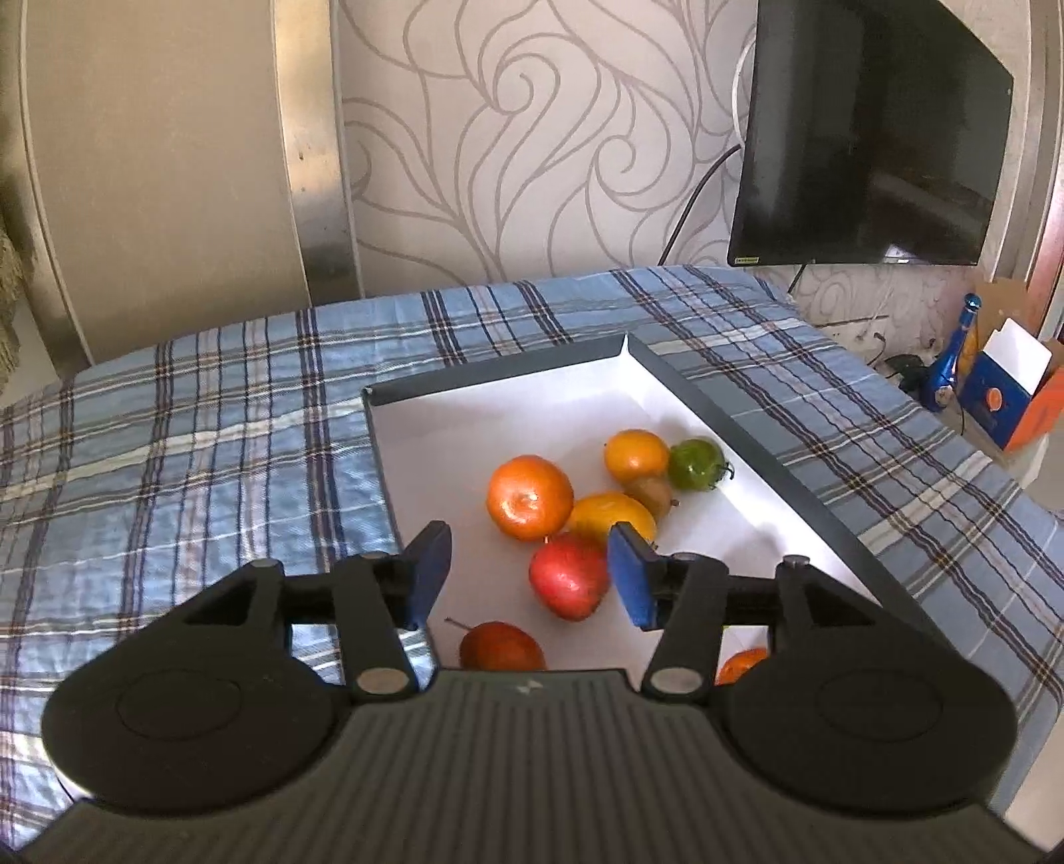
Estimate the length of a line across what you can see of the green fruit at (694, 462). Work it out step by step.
Physical size ≈ 3.0 cm
Edge pixels: (682, 440), (710, 491)
Apparent size = √((710 - 682)² + (491 - 440)²) = 58 px
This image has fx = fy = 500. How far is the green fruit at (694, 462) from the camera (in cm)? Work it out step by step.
Depth = focal length · physical size / apparent size = 500 · 3.0 / 58 = 25.9 cm
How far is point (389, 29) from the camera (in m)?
0.367
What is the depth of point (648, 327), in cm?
40.7
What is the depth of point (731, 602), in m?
0.087
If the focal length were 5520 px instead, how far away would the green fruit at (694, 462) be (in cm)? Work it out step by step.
Depth = focal length · physical size / apparent size = 5520 · 3.0 / 58 = 285.5 cm
